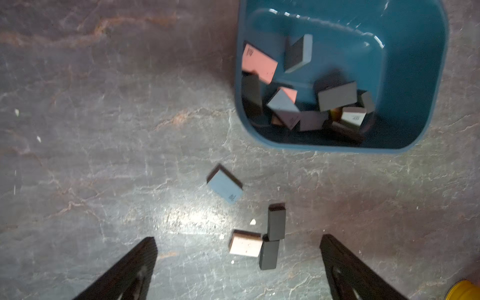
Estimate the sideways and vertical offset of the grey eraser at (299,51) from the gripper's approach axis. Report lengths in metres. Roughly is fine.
right by 0.07 m; up by 0.09 m

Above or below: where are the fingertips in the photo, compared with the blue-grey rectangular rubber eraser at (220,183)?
below

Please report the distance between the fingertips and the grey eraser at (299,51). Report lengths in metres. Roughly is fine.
0.19 m

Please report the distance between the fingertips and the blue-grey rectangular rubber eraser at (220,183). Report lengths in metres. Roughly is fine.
0.12 m

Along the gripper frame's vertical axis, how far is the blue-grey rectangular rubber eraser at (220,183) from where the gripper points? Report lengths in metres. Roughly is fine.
down by 0.05 m

